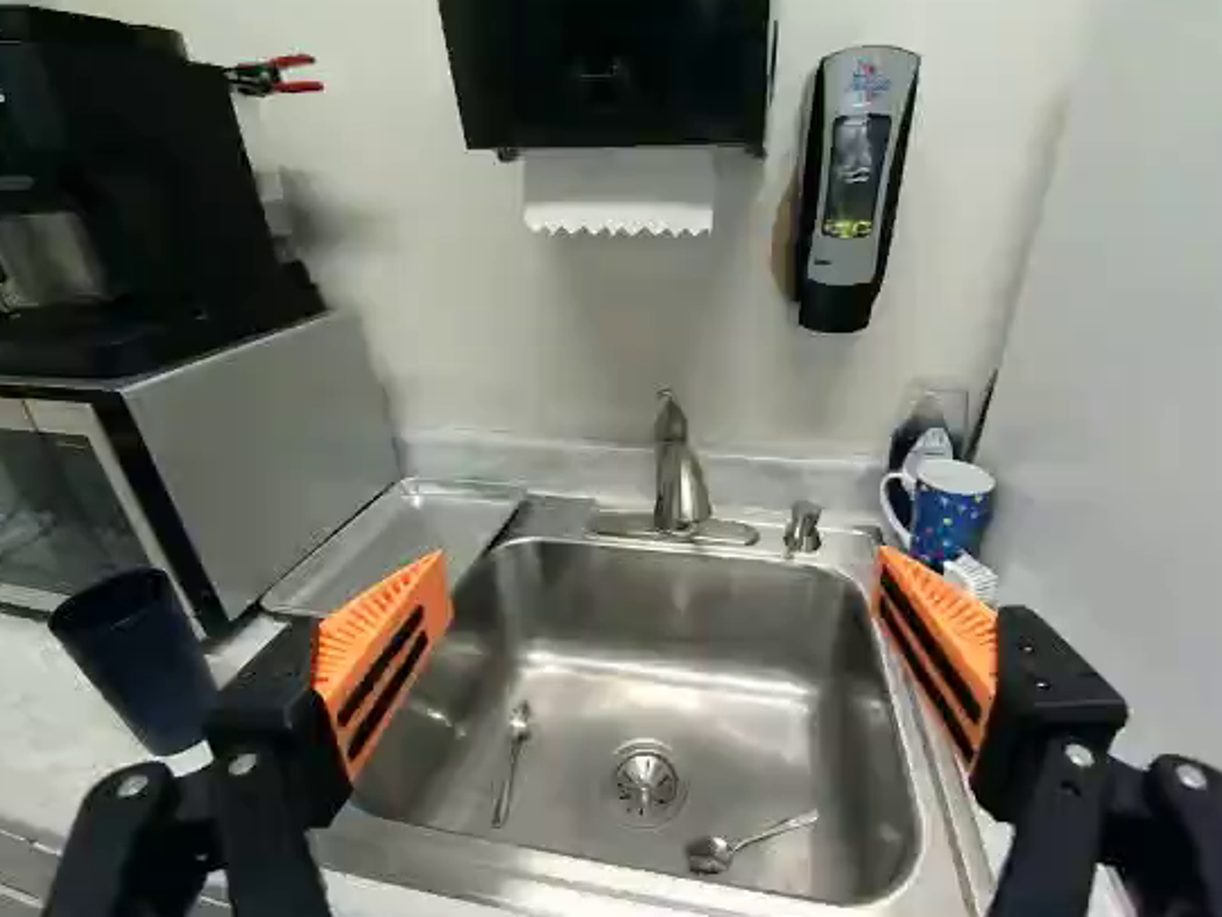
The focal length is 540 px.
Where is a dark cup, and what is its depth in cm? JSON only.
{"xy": [125, 632], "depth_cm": 43.7}
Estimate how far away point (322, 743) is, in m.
0.11
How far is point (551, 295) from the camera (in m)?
0.79
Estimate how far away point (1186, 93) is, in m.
0.39
